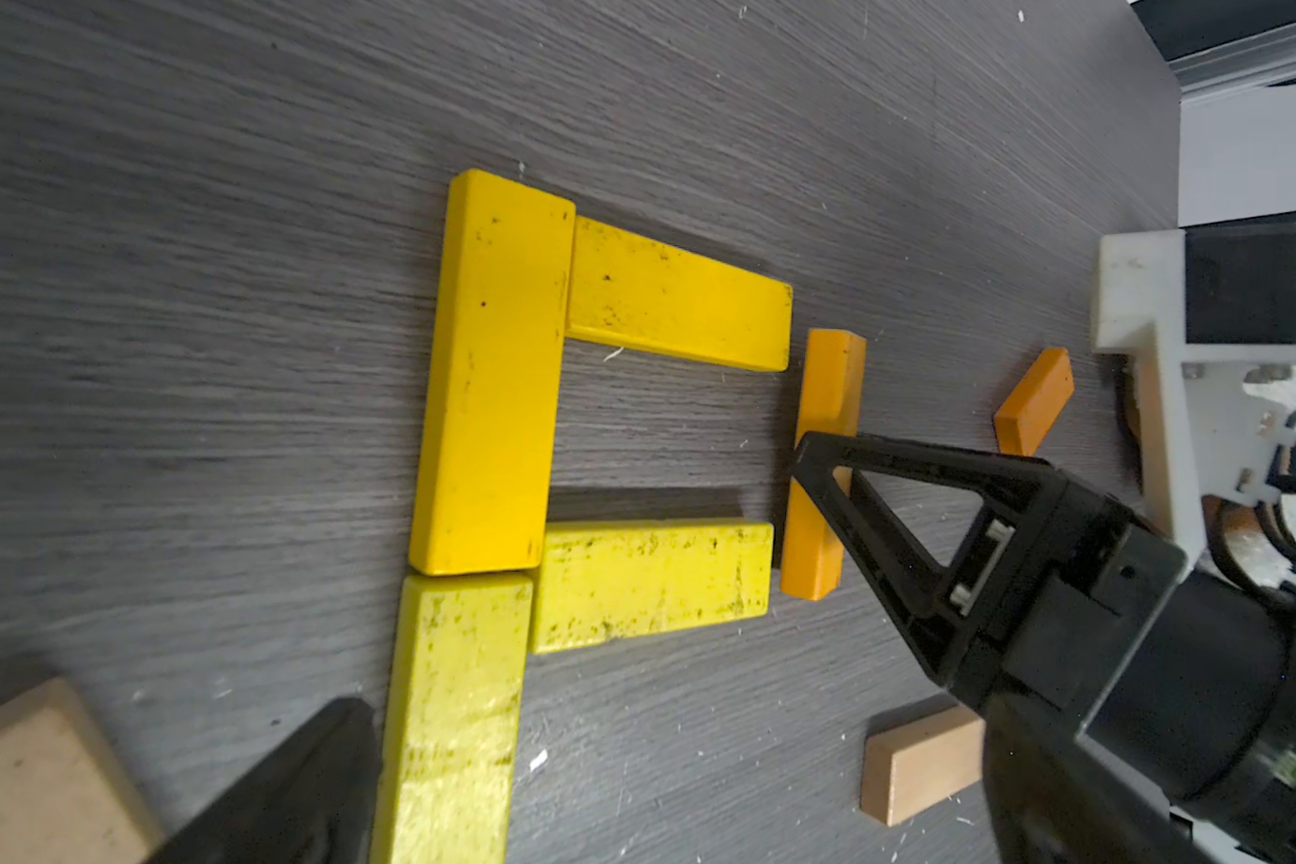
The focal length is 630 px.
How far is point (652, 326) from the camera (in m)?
0.184
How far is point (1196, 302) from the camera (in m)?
0.165
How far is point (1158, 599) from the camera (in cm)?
14.3
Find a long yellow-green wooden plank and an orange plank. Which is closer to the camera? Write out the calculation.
Long yellow-green wooden plank: pixel (630, 579), depth ≈ 17.9 cm
Orange plank: pixel (837, 348), depth ≈ 22.5 cm
Comparison: 17.9 < 22.5
Closer: long yellow-green wooden plank
